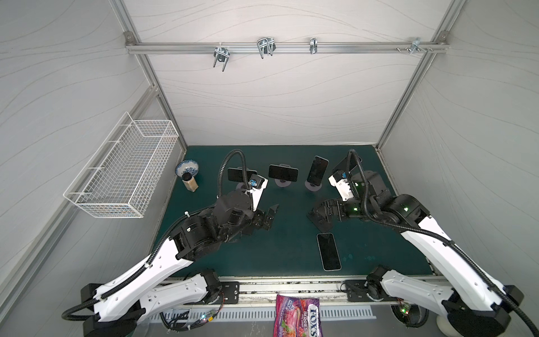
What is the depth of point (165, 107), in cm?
102.2
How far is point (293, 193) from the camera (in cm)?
107.2
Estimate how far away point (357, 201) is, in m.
0.574
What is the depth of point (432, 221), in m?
0.454
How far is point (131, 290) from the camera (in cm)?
39.4
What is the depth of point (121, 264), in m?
0.747
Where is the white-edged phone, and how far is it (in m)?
(331, 259), 0.824 m
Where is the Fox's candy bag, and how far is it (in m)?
(294, 317), 0.684 m
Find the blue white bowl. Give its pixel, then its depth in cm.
(186, 165), 110.3 cm
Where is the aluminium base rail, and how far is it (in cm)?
(223, 291), 75.1 cm
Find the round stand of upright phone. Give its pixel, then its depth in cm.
(310, 186), 106.2 cm
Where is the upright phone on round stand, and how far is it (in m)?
(319, 167), 0.961 m
